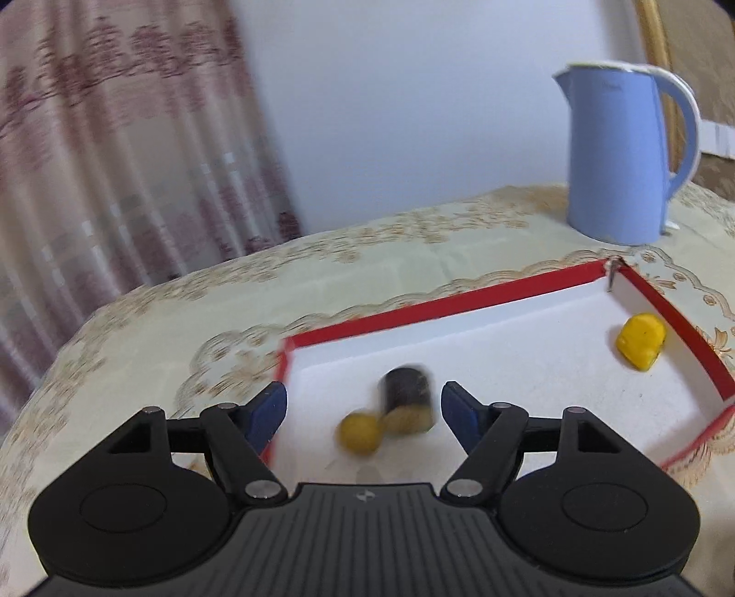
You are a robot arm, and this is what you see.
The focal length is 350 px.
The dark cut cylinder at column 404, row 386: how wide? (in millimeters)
About 32 millimeters, judging by the image.
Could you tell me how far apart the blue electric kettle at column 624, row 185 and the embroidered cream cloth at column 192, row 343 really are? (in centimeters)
Straight line: 55.9 centimeters.
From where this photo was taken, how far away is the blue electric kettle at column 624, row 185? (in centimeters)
That's 30.9 centimeters.
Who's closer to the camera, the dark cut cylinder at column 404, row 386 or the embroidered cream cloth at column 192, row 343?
Closer: the dark cut cylinder
